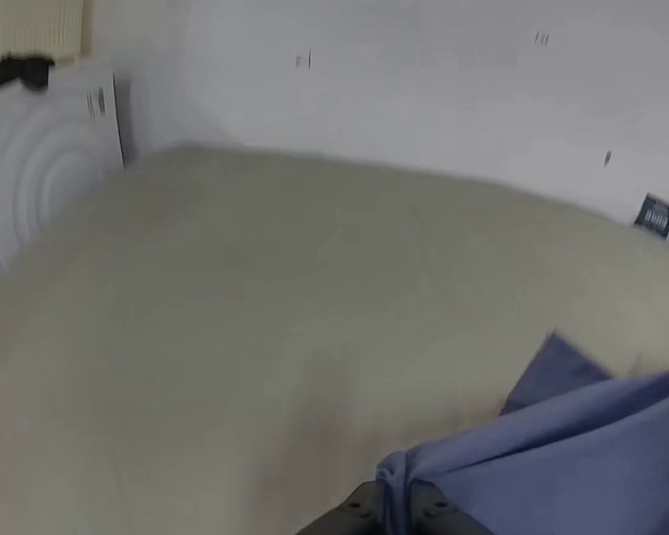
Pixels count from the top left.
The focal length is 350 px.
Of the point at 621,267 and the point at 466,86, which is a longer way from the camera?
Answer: the point at 466,86
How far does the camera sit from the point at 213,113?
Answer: 1019 millimeters
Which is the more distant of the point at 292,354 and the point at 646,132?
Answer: the point at 646,132
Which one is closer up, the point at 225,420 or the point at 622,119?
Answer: the point at 225,420
